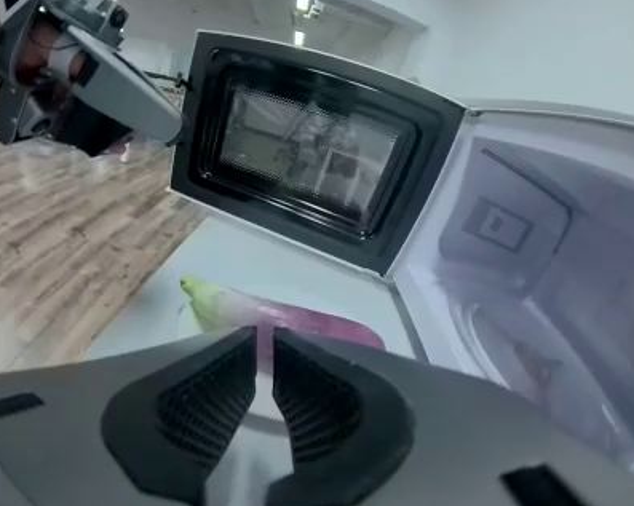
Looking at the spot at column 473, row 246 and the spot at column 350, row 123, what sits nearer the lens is the spot at column 350, row 123.
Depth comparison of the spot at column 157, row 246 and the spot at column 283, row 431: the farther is the spot at column 157, row 246.
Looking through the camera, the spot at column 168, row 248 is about 1383 millimetres away.
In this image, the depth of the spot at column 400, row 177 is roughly 291 millimetres.
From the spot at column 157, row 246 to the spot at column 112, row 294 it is 483 millimetres.
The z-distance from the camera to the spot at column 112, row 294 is 944 millimetres.
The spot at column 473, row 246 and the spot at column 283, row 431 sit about 347 millimetres from each other.
